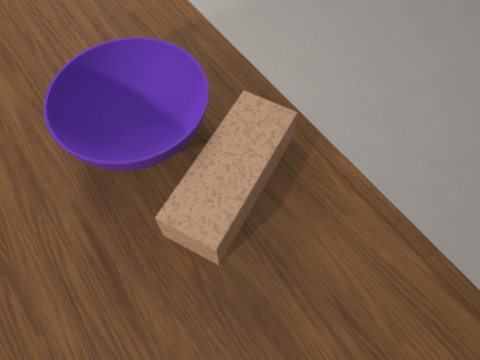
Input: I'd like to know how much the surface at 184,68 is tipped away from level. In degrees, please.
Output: 68
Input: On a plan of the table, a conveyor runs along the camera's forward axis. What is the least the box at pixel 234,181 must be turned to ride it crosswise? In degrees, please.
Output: 62
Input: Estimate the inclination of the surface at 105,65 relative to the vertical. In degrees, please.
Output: 24
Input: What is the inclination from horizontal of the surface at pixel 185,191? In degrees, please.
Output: 0
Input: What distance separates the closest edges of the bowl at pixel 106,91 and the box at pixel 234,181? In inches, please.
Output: 0.6
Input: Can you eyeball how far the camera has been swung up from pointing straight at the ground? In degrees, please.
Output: 29
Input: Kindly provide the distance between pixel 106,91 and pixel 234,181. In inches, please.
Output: 8.2
